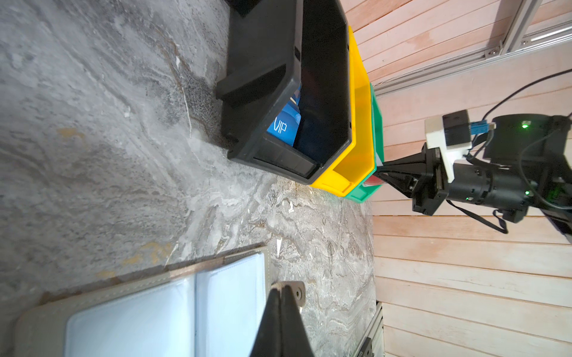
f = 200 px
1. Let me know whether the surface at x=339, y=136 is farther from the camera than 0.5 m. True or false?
false
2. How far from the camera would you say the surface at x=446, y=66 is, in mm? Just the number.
647
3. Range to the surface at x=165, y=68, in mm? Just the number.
136
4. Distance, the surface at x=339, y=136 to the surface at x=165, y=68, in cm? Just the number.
16.5
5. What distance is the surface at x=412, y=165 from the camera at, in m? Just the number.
0.328
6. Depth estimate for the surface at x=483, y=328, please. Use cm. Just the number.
55.7
